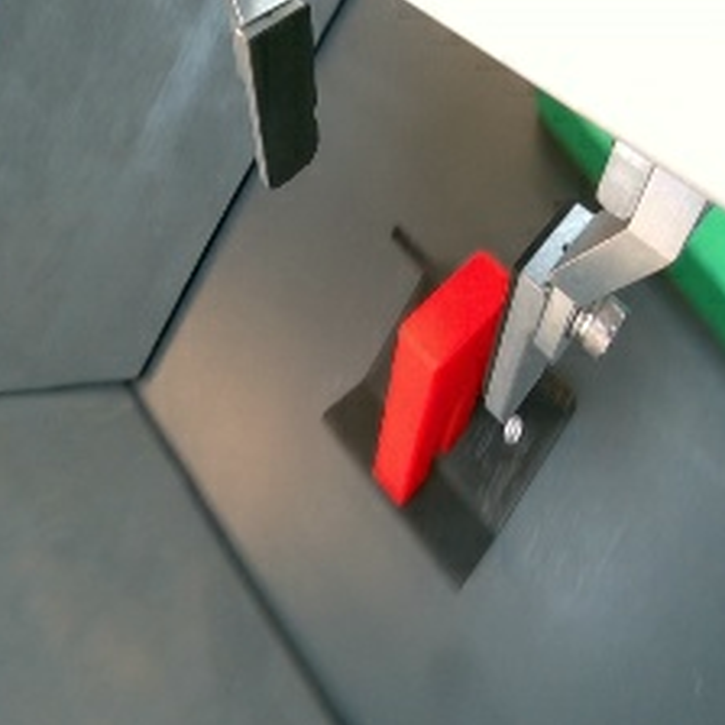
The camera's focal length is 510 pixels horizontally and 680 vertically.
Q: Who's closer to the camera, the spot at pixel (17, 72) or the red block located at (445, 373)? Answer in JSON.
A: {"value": "red block located at (445, 373)"}
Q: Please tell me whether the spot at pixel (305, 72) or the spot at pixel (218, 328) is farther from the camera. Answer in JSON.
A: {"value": "spot at pixel (218, 328)"}
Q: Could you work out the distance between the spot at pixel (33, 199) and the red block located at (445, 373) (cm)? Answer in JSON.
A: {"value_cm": 35.5}
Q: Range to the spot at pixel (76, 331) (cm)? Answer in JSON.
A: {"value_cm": 42.8}
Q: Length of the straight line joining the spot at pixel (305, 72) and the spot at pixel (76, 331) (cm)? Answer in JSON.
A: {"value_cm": 36.1}
